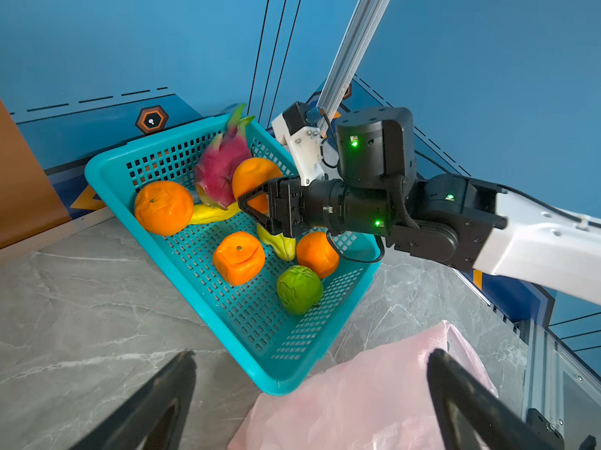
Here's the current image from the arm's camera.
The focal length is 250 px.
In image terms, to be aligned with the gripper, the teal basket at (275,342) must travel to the right.
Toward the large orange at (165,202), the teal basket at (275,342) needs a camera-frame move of 15.0 cm to the left, 19.1 cm up and 1.8 cm back.
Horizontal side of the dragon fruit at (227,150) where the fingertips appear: right
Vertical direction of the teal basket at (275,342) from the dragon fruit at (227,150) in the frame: down
